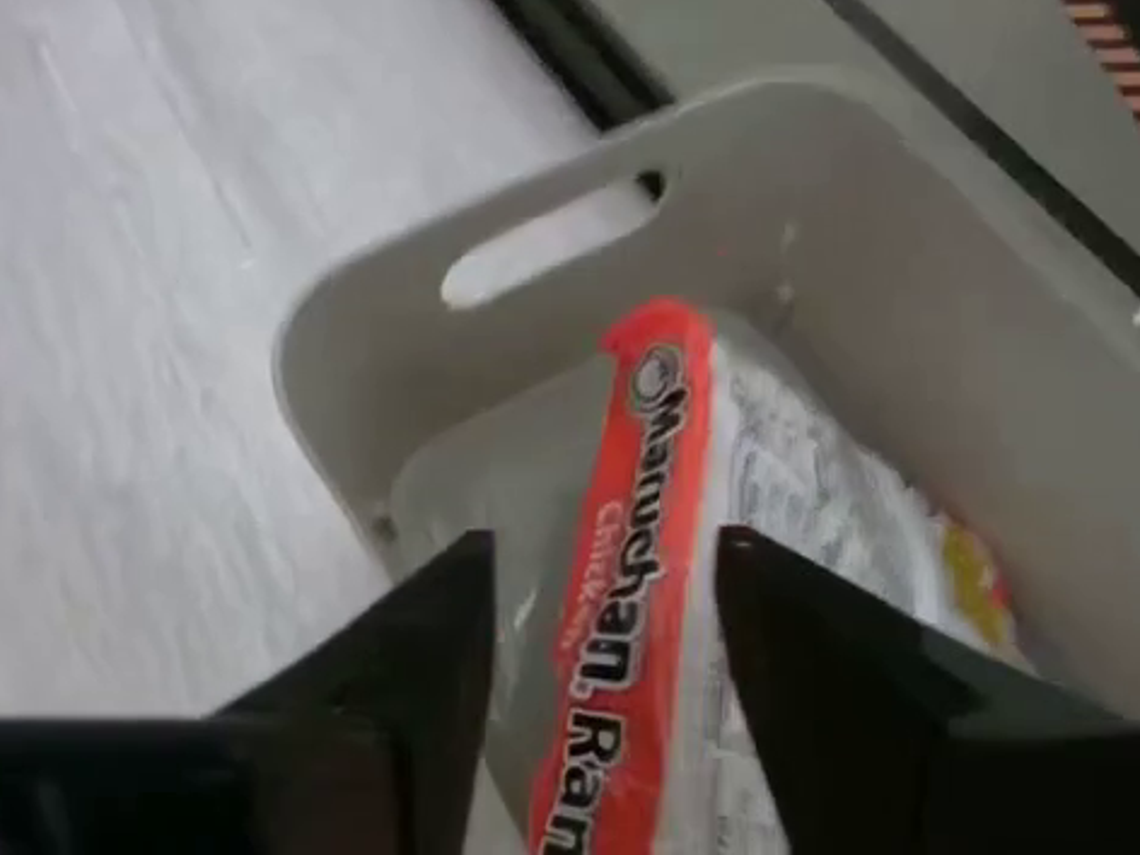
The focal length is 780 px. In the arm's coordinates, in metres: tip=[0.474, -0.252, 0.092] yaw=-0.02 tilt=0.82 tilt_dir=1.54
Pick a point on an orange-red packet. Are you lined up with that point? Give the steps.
Orange-red packet: at (634, 588)
Where the gripper would land, going straight down: (591, 588)
Error right in the image ≈ 0.007 m
Error up in the image ≈ -0.001 m
Image right, in the arm's axes = (cos(yaw), sin(yaw)) = (cos(-0.02), sin(-0.02)) = (1.000, -0.020)
Image up, in the arm's axes = (-sin(yaw), cos(yaw)) = (0.020, 1.000)
Move = error right × image right + error up × image up = 0.007 × (1.000, -0.020) + (-0.001) × (0.020, 1.000) = (0.007, -0.001) m
New position = tip + move = (0.474, -0.252) + (0.007, -0.001) = (0.481, -0.253) m
Distance to move = √(0.007² + (-0.001)²) = 0.007 m
Lined up (within 0.02 m)? 0.007 < 0.02, so yes
